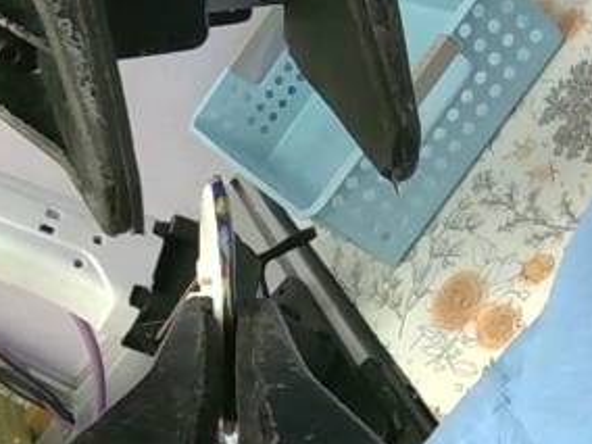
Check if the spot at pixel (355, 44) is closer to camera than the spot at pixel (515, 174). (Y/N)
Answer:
Y
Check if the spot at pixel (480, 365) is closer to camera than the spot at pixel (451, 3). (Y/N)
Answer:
Y
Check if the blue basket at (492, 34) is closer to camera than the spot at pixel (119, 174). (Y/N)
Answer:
N
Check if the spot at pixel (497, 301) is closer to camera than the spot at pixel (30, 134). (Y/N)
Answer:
N
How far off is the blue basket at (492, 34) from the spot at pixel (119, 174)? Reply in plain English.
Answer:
Somewhere around 18.0 inches.
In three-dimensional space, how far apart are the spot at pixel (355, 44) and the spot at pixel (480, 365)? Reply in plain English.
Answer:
Looks like 14.5 inches.
